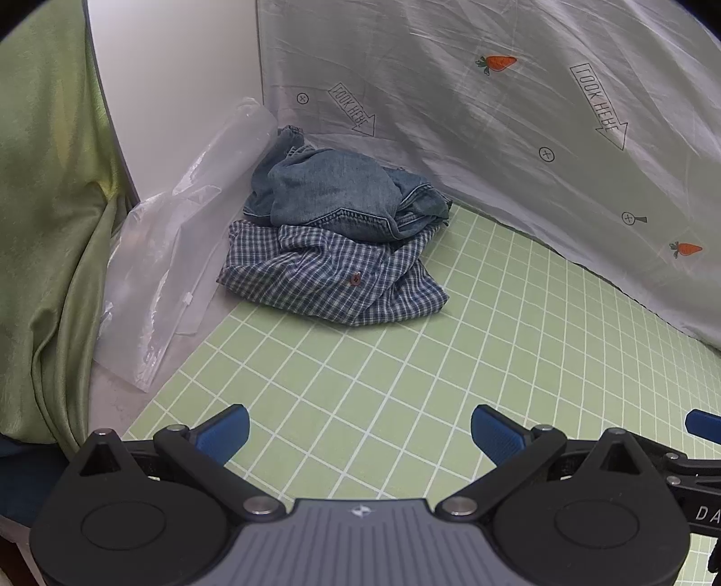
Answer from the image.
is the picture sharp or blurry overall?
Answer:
mostly sharp and clear
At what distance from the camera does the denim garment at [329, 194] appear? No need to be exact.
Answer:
Roughly 42 centimeters
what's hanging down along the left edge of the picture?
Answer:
it's a green piece of fabric that looks like a curtain.
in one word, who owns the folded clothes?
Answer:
unknown
